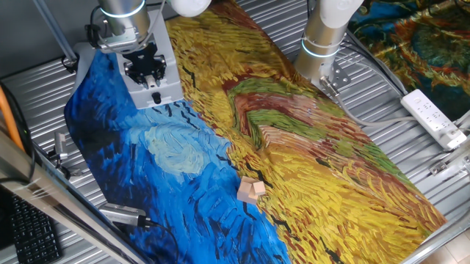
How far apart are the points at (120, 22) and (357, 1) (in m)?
0.61
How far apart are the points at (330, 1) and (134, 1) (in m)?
0.51
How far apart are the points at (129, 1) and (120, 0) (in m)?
0.02
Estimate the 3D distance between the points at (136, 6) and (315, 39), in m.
0.55
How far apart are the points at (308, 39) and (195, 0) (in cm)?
49.6
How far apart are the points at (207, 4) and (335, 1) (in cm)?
37.9
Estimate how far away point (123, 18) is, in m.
0.76
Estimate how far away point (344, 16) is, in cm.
95.0
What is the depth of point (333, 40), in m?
1.03
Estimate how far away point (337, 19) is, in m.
0.96
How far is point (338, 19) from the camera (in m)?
0.96
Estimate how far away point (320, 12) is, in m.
0.96
